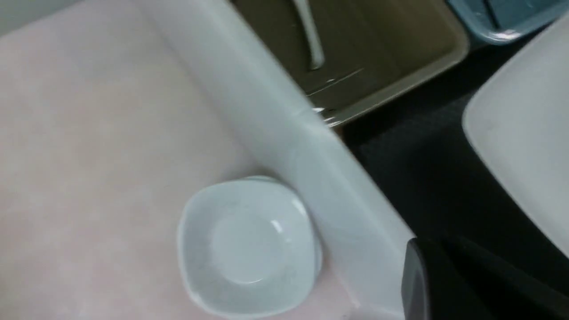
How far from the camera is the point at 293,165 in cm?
34.9

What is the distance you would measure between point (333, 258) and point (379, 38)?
0.277 metres

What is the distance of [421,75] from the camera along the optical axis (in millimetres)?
392

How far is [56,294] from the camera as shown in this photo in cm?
36.4

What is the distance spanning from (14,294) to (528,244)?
53.4 centimetres

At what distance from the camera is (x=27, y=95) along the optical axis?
1.333 feet

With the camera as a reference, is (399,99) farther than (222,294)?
Yes

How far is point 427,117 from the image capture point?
19.15 inches

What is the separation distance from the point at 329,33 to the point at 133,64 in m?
0.228

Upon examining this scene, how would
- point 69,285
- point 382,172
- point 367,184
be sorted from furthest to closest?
point 382,172 > point 69,285 > point 367,184

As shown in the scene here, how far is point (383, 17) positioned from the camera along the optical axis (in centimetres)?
49.4

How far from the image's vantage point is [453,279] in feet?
0.307

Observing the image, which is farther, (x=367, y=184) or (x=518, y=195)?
(x=518, y=195)

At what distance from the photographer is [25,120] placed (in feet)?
1.311

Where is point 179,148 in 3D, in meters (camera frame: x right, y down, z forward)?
(-0.111, -0.017, 0.419)

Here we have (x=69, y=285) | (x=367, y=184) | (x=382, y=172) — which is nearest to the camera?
(x=367, y=184)

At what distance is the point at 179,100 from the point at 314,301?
25.0 centimetres

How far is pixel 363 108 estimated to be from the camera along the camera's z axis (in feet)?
1.207

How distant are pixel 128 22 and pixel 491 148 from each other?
446 mm

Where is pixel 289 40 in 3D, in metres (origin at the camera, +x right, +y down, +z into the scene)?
(0.004, -0.147, 0.474)

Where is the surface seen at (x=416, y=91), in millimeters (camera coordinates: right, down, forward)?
(159, -90, 492)

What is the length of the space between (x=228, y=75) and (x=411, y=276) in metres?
0.275

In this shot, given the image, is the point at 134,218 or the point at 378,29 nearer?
the point at 134,218
